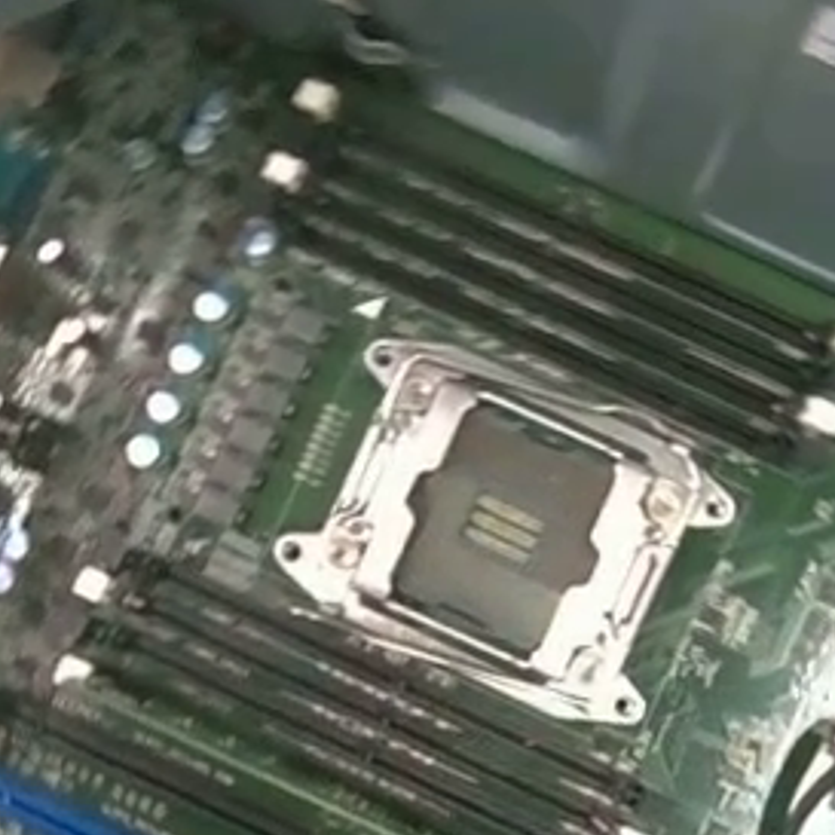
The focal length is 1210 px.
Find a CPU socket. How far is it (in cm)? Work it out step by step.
Position in the image: (503, 530)
Endpoints: (354, 459), (652, 594)
Size in pixels = sqrt((652 - 354)**2 + (594 - 459)**2) = 327 px
Physical size ~ 8.4 cm
Depth = focal length * physical size / size in pixels = 1210 * 8.4 / 327 = 31.1 cm
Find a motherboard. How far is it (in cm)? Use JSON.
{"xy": [380, 539], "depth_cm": 30.7}
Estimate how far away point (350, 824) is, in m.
0.313
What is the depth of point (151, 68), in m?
0.322
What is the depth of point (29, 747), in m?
0.317
